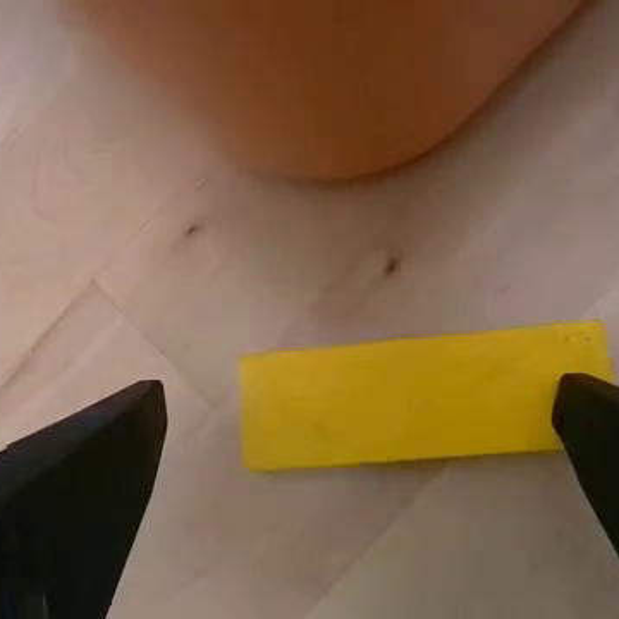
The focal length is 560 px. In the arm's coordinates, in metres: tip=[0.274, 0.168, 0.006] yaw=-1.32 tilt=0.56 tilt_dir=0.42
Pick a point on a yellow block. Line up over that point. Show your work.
Yellow block: at (447, 396)
Going straight down, the gripper lands at: (360, 413)
Error right in the image ≈ 0.018 m
Error up in the image ≈ 0.004 m
Image right, in the arm's axes = (cos(yaw), sin(yaw)) = (cos(-1.32), sin(-1.32)) = (0.248, -0.969)
Image up, in the arm's axes = (-sin(yaw), cos(yaw)) = (0.969, 0.248)
Move = error right × image right + error up × image up = 0.018 × (0.248, -0.969) + 0.004 × (0.969, 0.248) = (0.008, -0.016) m
Goal = tip + move = (0.274, 0.168) + (0.008, -0.016) = (0.282, 0.152) m
Distance to move = √(0.008² + (-0.016)²) = 0.018 m
Lined up before the move (within 0.02 m)? 0.018 < 0.02, so yes
